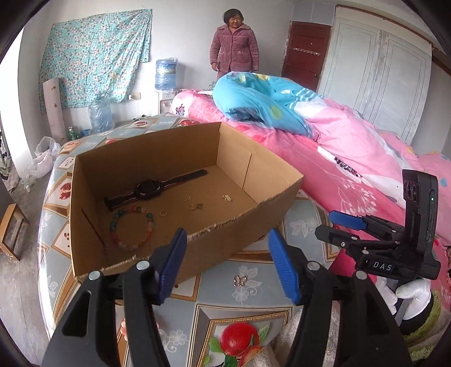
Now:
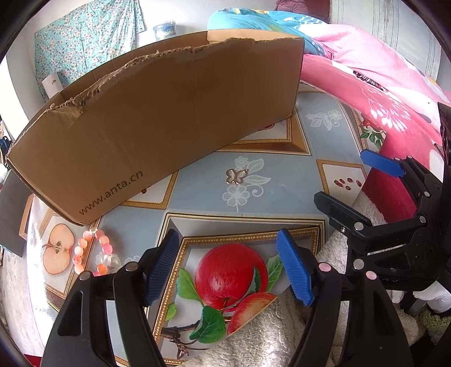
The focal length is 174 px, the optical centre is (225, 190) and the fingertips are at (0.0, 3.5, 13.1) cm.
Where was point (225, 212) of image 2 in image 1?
[235, 304]
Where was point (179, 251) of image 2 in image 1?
[209, 327]
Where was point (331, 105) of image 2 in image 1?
[310, 213]
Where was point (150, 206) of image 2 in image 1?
[184, 298]
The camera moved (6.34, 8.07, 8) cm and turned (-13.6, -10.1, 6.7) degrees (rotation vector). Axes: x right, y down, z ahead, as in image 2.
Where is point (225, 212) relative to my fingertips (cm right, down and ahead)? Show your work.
Same point in image 1: (235, 304)
Lens distortion: large, but it mostly cancels out here
Without the rotation = (235, 304) rotated by (13.6, 10.1, -6.7) degrees = (274, 251)
Parallax in x = 274 - 225 = 49 px
Pixels from centre = 274 - 225 = 49 px
Depth = (focal length · move right - pixels from centre · move ahead) / parallax = (174 · 6.34 - 49 · 8) / 49 = (1103.16 - 392) / 49 = 711.16 / 49 = 14.5 cm
Right of the camera = (x - centre x) · depth / focal length = (225 - 225) · 14.5 / 174 = 0.0 cm
Down from the camera = (y - centre y) · depth / focal length = (212 - 190) · 14.5 / 174 = 1.8 cm
Offset = (right, down, depth) - fingertips = (0.0, 1.8, 14.5) - (0.0, 3.5, 13.1) = (0.0, -1.7, 1.4) cm
Between the fingers? no
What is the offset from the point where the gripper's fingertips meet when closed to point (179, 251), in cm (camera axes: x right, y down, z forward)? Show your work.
Same point in image 1: (209, 327)
Lens distortion: large, but it mostly cancels out here
Without the rotation = (209, 327) rotated by (13.6, 10.1, -6.7) degrees = (252, 269)
Parallax in x = 252 - 179 = 73 px
Pixels from centre = 252 - 225 = 27 px
Depth = (focal length · move right - pixels from centre · move ahead) / parallax = (174 · 6.34 - 27 · 8) / 73 = (1103.16 - 216) / 73 = 887.16 / 73 = 12.2 cm
Right of the camera ≈ -3.4 cm
Down from the camera ≈ 4.6 cm
Offset = (right, down, depth) - fingertips = (-3.4, 4.6, 12.2) - (0.0, 3.5, 13.1) = (-3.4, 1.1, -0.9) cm
Between the fingers? maybe
